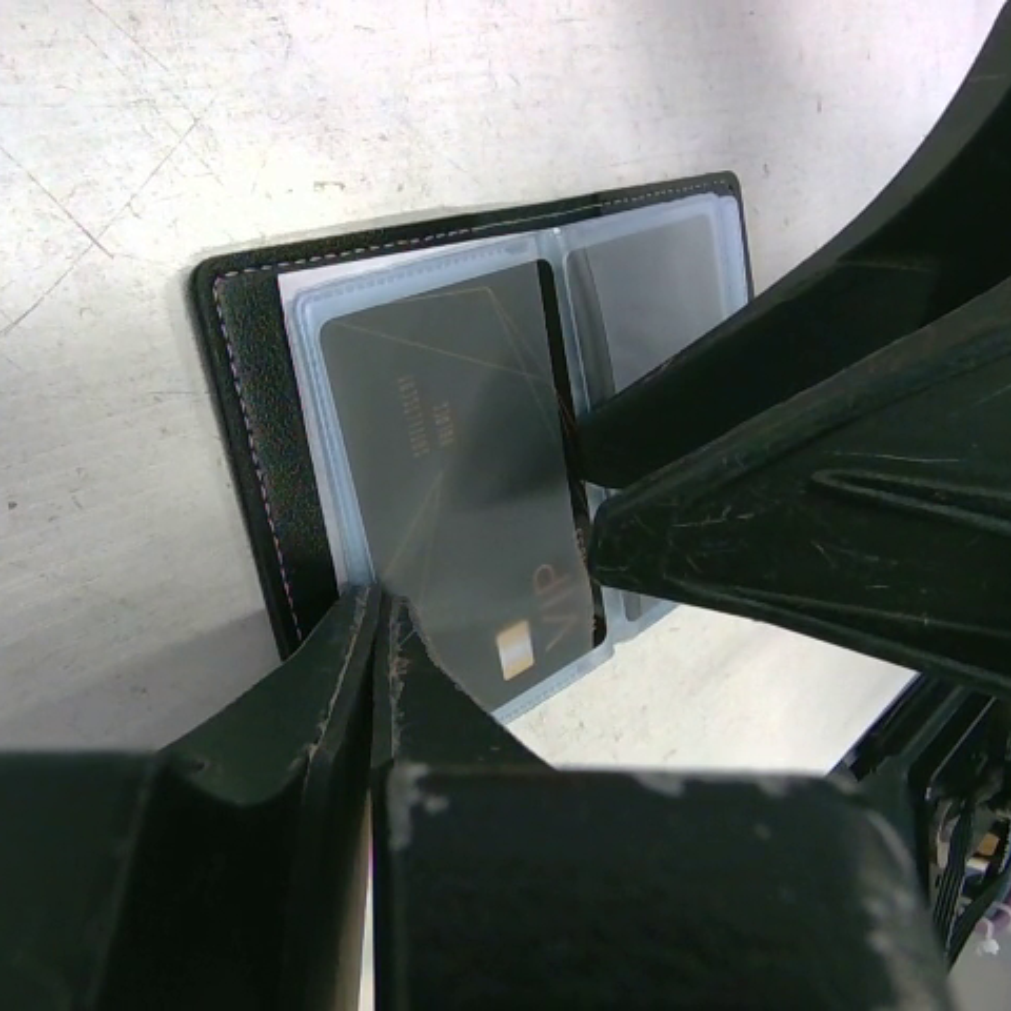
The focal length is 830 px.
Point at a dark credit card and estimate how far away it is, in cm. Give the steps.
Position in the image: (441, 373)
Endpoints: (431, 293), (526, 689)
Size in pixels = √((526 − 431)² + (689 − 293)²) = 407 px
Real size ≈ 8.4 cm
Distance from the camera = focal length × real size / size in pixels = 830 × 8.4 / 407 = 17.1 cm
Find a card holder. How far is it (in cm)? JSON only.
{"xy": [590, 251], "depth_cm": 18.0}
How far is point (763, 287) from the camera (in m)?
0.236
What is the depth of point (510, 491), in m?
0.169
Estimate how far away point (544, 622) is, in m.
0.179
